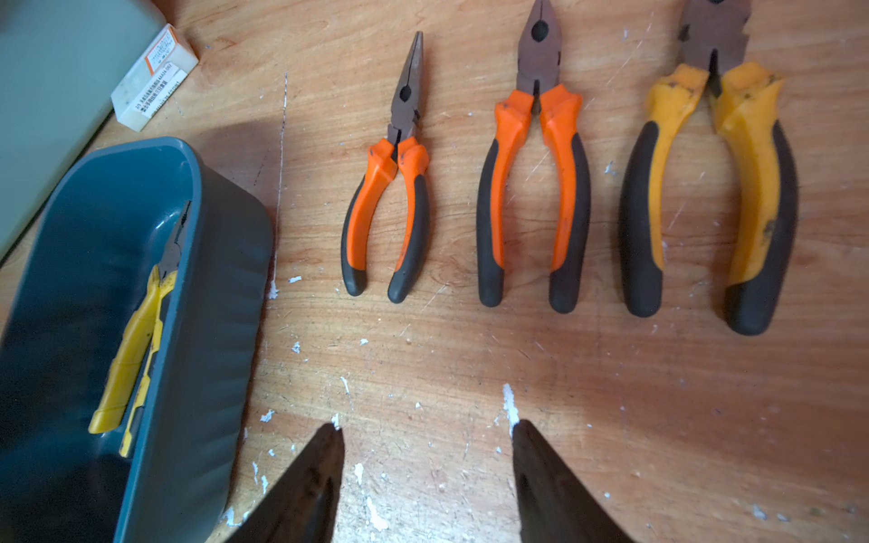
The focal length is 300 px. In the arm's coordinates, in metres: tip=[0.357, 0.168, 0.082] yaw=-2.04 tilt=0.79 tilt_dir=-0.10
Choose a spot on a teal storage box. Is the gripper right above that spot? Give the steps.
Teal storage box: pixel (77, 492)
Spot straight below the gripper: (472, 405)
Offset right in the image ≈ -0.284 m
Offset up in the image ≈ -0.070 m
Image right, in the arm's axes = (cos(yaw), sin(yaw)) = (cos(-2.04), sin(-2.04)) = (-0.452, -0.892)
Image up, in the arm's axes = (-sin(yaw), cos(yaw)) = (0.892, -0.452)
Move = offset right × image right + offset up × image up = -0.284 × (-0.452, -0.892) + (-0.070) × (0.892, -0.452) = (0.066, 0.285) m
New position = tip + move = (0.357, 0.168) + (0.066, 0.285) = (0.423, 0.453) m
Length of the move = √(0.066² + 0.285²) = 0.293 m
Lined up (within 0.02 m)? 0.293 ≥ 0.02, so no
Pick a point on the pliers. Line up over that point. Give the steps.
Pliers: pixel (743, 87)
Spot straight below the gripper: (472, 405)
Offset right in the image ≈ 0.126 m
Offset up in the image ≈ 0.128 m
Image right, in the arm's axes = (cos(yaw), sin(yaw)) = (cos(-2.04), sin(-2.04)) = (-0.452, -0.892)
Image up, in the arm's axes = (-sin(yaw), cos(yaw)) = (0.892, -0.452)
Move = offset right × image right + offset up × image up = 0.126 × (-0.452, -0.892) + 0.128 × (0.892, -0.452) = (0.057, -0.170) m
New position = tip + move = (0.357, 0.168) + (0.057, -0.170) = (0.414, -0.002) m
Length of the move = √(0.057² + (-0.170)²) = 0.179 m
Lined up before the move (within 0.02 m)? 0.179 ≥ 0.02, so no
